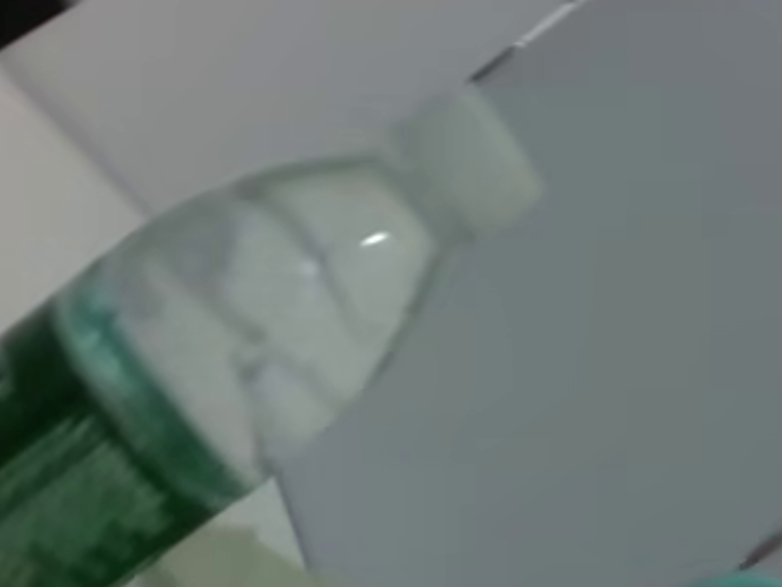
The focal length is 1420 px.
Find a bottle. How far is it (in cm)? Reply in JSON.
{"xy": [196, 357], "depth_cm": 28.5}
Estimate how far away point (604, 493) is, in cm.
58.4
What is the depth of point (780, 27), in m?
0.713
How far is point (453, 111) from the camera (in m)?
0.294
